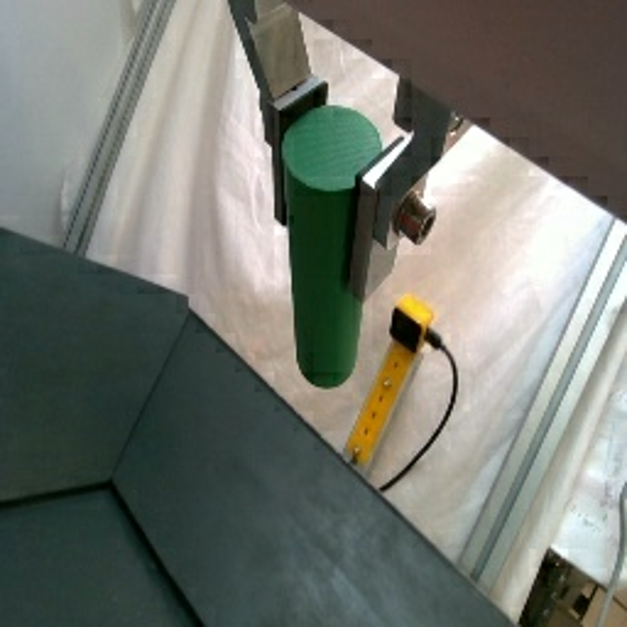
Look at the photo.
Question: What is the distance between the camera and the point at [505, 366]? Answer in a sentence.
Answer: Looking through the camera, the point at [505, 366] is about 49.6 cm away.

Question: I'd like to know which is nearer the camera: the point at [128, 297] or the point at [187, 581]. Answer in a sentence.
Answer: Of the point at [128, 297] and the point at [187, 581], the shallower in depth is the point at [187, 581].

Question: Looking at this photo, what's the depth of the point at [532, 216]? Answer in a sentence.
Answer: Relative to the camera, the point at [532, 216] sits at a depth of 52.1 cm.

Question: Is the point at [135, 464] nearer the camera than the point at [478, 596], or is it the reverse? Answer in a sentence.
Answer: Weighing the point at [135, 464] against the point at [478, 596] for camera distance, the nearer is the point at [478, 596].

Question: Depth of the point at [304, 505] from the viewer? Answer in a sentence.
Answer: In camera coordinates, the point at [304, 505] has a depth of 43.8 cm.

